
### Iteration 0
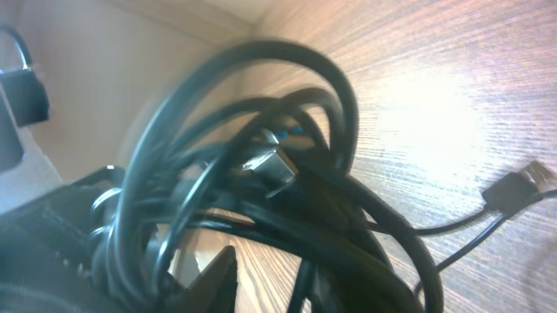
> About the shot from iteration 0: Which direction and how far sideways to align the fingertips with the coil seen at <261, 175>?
Left by 0.4 cm

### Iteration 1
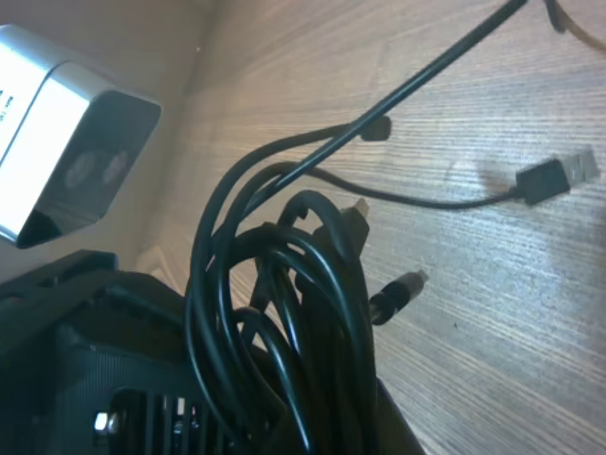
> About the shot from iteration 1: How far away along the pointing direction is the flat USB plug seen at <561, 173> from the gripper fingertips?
Approximately 11.3 cm
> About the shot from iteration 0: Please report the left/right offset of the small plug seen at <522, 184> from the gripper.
Right by 14.8 cm
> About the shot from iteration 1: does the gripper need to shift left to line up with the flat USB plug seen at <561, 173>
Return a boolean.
False
